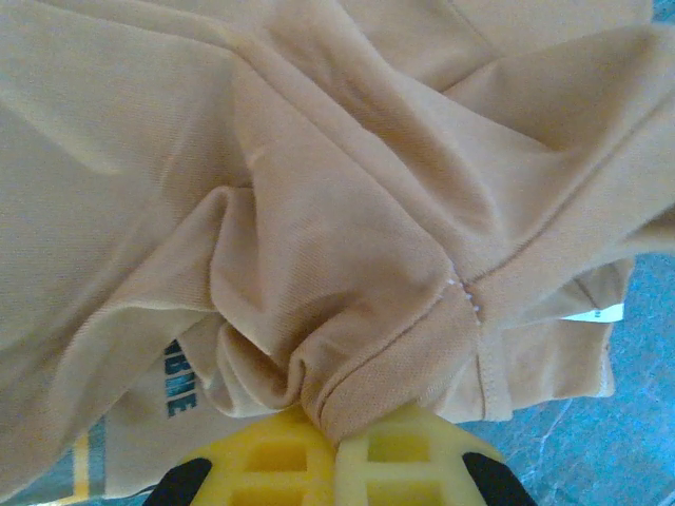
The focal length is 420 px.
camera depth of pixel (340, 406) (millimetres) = 70
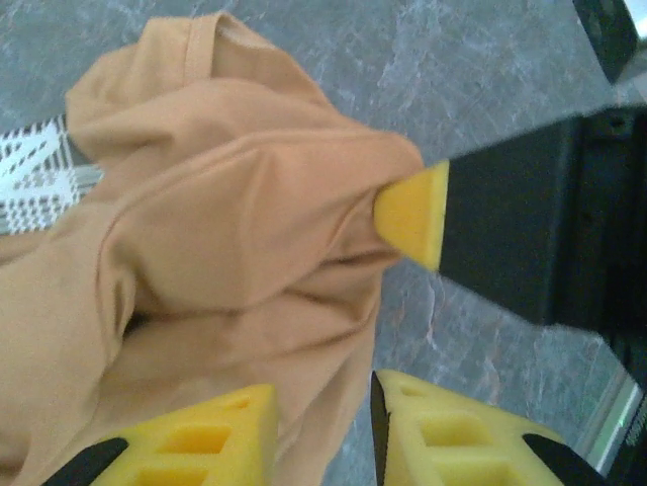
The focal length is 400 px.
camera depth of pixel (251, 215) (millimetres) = 147
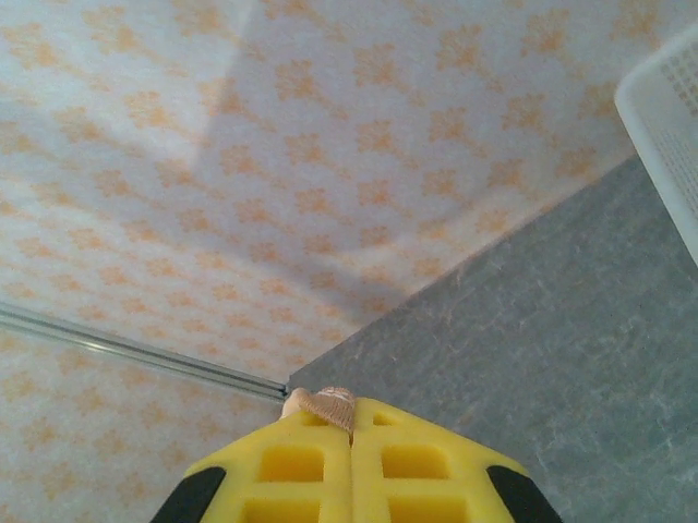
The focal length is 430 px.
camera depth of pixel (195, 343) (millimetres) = 932
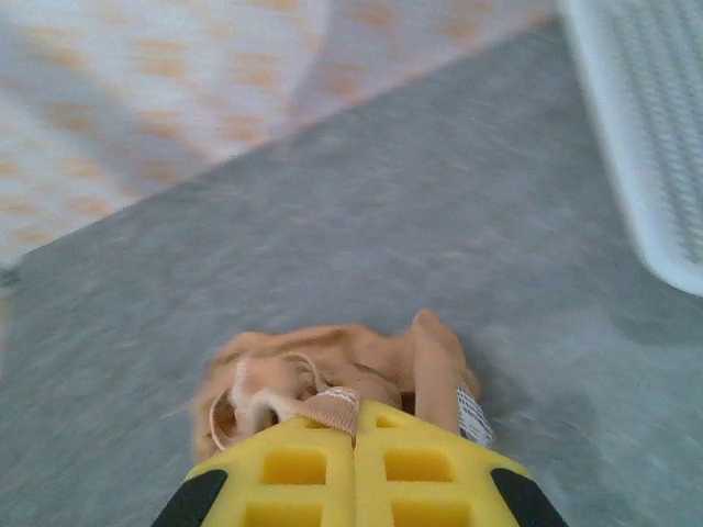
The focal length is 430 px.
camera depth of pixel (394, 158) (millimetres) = 463
